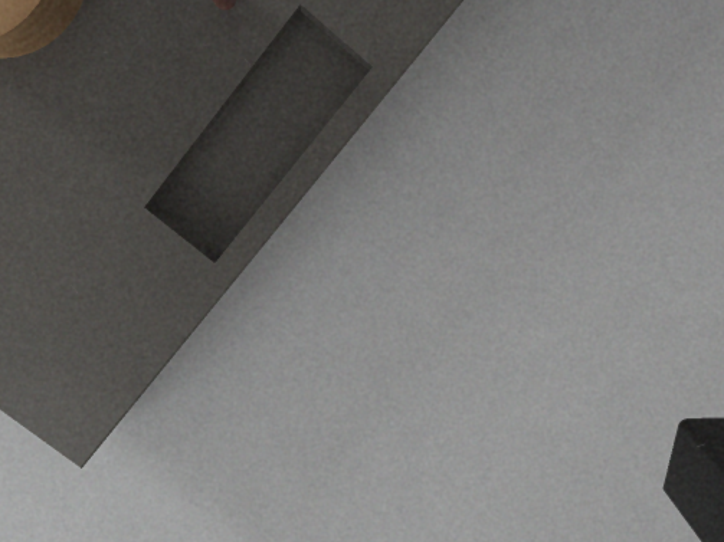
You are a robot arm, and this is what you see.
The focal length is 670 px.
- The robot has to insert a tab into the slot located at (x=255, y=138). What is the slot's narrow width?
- 0.7 inches
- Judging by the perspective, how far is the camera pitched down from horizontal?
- 79°
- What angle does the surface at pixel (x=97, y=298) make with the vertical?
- 90°
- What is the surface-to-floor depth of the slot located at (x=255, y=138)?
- 0.3 inches
